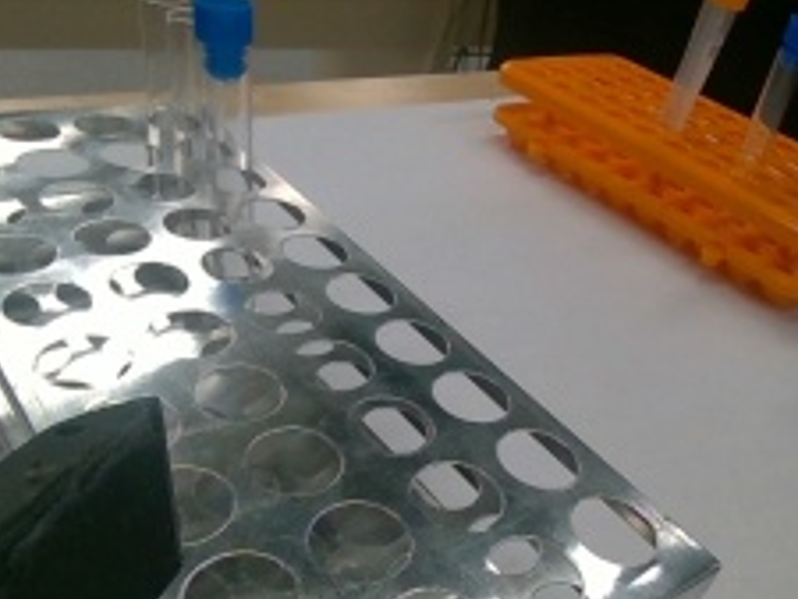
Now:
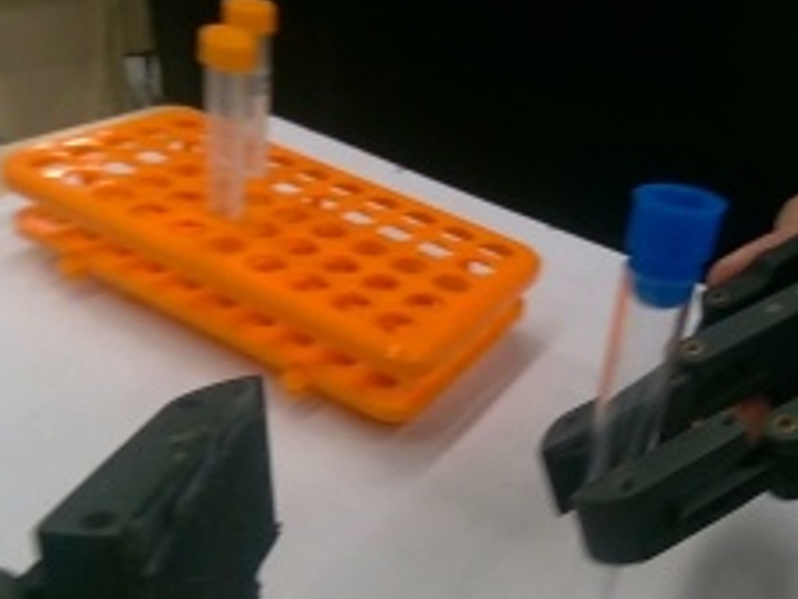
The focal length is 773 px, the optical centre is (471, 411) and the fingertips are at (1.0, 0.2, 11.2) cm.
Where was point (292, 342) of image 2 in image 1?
[719, 224]
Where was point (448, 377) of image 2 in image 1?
out of view
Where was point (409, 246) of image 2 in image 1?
out of view
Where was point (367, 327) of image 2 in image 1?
[789, 216]
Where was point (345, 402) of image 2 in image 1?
[752, 278]
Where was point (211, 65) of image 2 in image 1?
[715, 2]
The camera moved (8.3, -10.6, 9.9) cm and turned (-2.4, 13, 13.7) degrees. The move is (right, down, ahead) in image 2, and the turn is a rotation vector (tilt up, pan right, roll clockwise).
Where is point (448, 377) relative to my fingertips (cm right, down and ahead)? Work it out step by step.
In image 1: out of view, so can't triangulate
Estimated depth ≈ 33.8 cm
Right of the camera = (x - centre x) × depth / focal length = (448 - 471) × 33.8 / 773 = -1.0 cm
Down from the camera = (y - centre y) × depth / focal length = (377 - 411) × 33.8 / 773 = -1.5 cm
Offset = (right, down, depth) - fingertips = (-1.0, -1.5, 33.8) - (1.0, 0.2, 11.2) = (-2.0, -1.7, 22.6) cm
Between the fingers? no
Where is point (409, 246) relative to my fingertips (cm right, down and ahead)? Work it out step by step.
In image 1: out of view, so can't triangulate
Estimated depth ≈ 36.5 cm
Right of the camera = (x - centre x) × depth / focal length = (409 - 471) × 36.5 / 773 = -2.9 cm
Down from the camera = (y - centre y) × depth / focal length = (246 - 411) × 36.5 / 773 = -7.8 cm
Offset = (right, down, depth) - fingertips = (-2.9, -7.8, 36.5) - (1.0, 0.2, 11.2) = (-3.9, -8.0, 25.3) cm
Between the fingers? no
